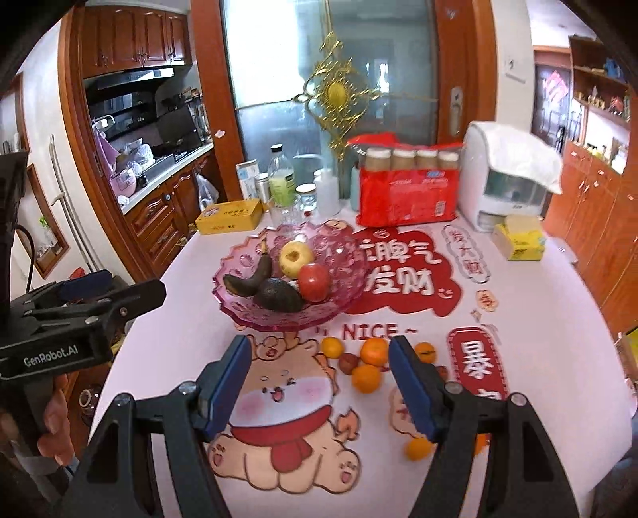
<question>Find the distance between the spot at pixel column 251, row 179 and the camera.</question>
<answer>About 69.5 cm</answer>
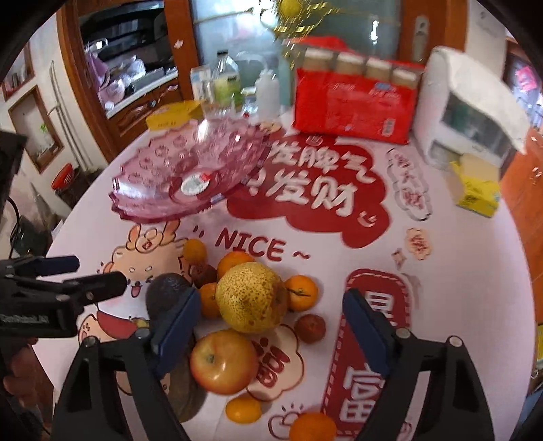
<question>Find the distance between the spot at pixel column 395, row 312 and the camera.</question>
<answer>About 20.8 cm</answer>
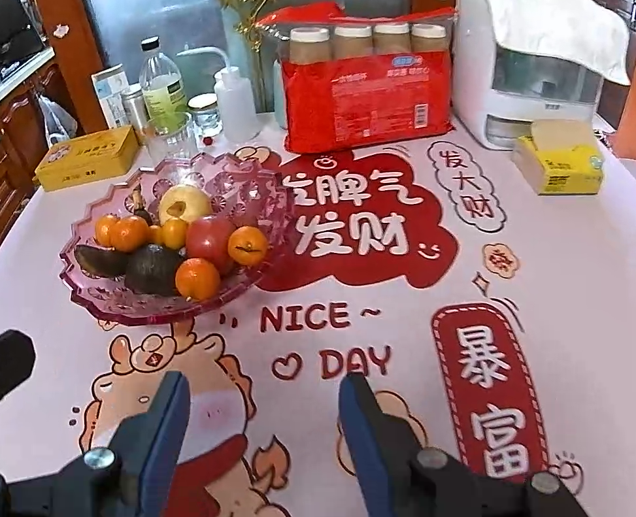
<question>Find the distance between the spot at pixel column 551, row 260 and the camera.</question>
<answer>About 45.8 cm</answer>
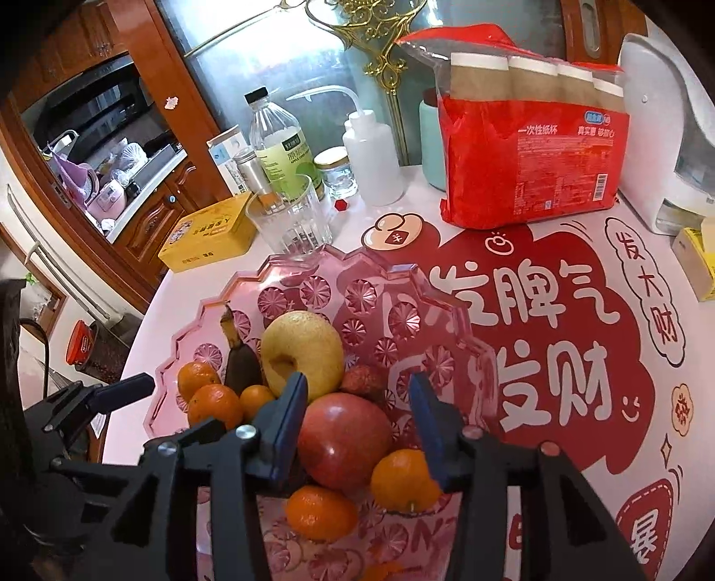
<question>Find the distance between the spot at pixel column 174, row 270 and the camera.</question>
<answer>About 41.0 cm</answer>
